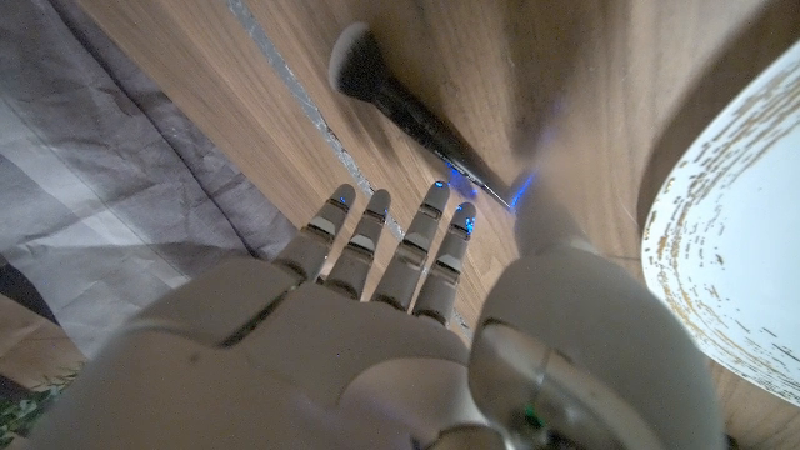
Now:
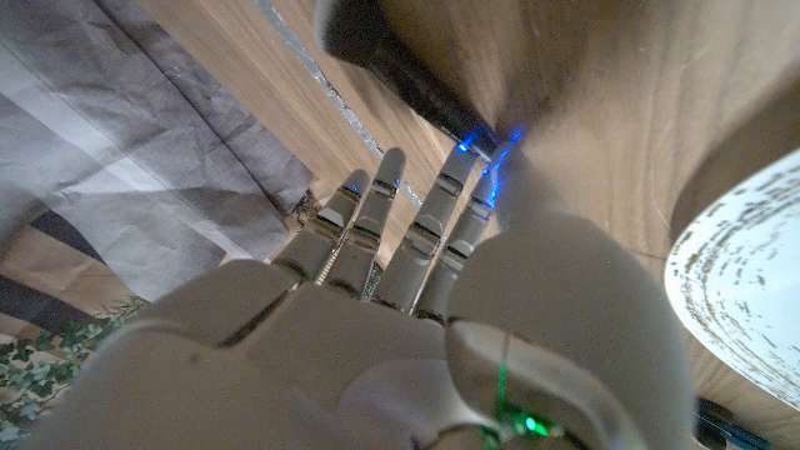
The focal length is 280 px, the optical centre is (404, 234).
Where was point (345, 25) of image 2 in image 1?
[357, 66]
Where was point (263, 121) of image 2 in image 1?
[252, 178]
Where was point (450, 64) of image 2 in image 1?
[442, 98]
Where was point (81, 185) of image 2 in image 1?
[51, 238]
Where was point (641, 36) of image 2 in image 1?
[590, 59]
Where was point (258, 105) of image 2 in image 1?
[250, 160]
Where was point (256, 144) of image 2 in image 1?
[244, 200]
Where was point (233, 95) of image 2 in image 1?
[225, 154]
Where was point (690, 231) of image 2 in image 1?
[654, 211]
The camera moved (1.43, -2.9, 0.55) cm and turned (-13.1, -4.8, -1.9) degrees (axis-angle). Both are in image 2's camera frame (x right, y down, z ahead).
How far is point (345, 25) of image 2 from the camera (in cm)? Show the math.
Match in image 1: (357, 66)
Lens distortion: small, but non-square pixels can throw off triangulation
Depth ≈ 11.4 cm
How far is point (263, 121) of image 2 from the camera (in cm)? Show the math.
Match in image 1: (252, 178)
Lens distortion: small, but non-square pixels can throw off triangulation
Depth ≈ 39.2 cm
